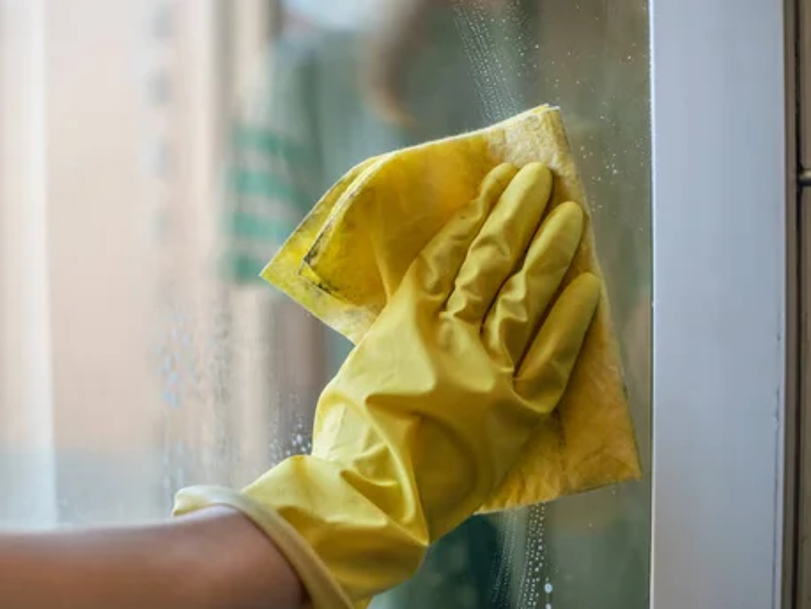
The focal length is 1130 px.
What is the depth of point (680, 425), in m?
0.604
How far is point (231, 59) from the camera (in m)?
0.767
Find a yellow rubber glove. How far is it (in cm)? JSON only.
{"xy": [431, 402], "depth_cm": 58.2}
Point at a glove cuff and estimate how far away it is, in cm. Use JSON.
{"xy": [298, 558], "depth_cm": 53.3}
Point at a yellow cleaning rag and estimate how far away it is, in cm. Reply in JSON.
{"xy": [404, 223], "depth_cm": 61.9}
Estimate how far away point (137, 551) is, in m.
0.513
